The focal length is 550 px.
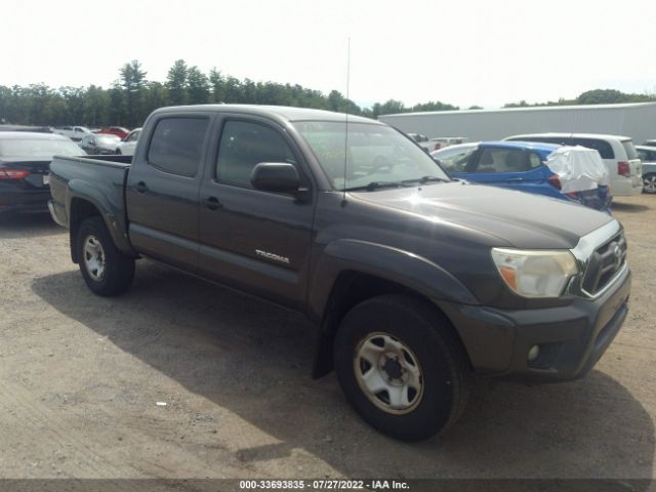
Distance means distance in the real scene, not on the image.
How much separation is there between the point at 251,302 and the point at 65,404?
7.18 ft

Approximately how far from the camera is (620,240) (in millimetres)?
3568

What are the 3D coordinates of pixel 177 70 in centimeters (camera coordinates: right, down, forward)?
(-1276, -1493, 4634)

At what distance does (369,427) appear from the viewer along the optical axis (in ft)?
10.7

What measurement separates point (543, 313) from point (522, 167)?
6.25 metres

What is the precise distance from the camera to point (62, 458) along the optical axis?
295 cm

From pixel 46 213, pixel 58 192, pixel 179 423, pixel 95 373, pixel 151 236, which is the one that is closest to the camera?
pixel 179 423

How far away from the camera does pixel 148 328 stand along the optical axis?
4777 millimetres

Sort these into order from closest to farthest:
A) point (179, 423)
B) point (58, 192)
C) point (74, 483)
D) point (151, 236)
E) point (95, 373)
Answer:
point (74, 483) → point (179, 423) → point (95, 373) → point (151, 236) → point (58, 192)

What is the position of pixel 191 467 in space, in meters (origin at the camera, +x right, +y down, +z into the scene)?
(-0.73, 1.18, 2.90)

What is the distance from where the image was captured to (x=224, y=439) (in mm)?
3160

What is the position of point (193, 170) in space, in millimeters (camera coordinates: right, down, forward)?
(-1076, -602, 4355)

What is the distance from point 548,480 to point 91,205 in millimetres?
4835

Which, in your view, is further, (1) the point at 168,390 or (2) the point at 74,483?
(1) the point at 168,390

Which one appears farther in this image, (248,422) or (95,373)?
(95,373)

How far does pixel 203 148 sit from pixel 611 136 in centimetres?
1203

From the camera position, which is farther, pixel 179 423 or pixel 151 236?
pixel 151 236

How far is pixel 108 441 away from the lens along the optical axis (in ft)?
10.2

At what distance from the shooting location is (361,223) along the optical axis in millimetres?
3186

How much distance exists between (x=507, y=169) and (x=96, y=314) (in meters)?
6.34

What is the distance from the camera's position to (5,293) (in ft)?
18.6

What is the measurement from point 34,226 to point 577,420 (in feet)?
28.9

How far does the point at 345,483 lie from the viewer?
2.80 metres
